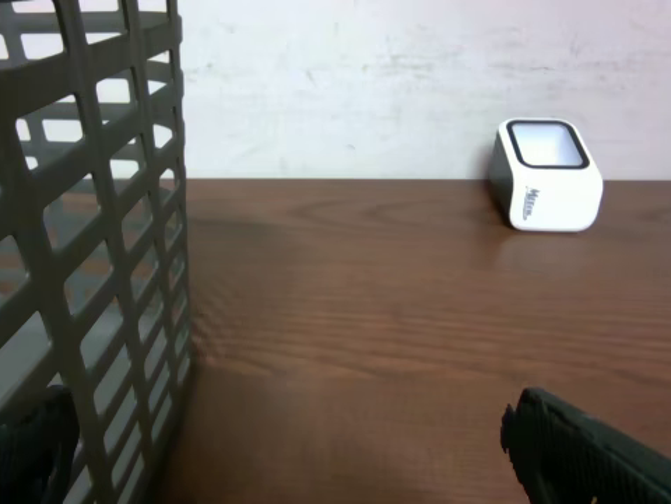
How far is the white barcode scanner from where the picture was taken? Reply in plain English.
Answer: The white barcode scanner sits about 44.9 centimeters away.
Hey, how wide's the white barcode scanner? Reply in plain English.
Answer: My estimate is 11.4 centimeters.
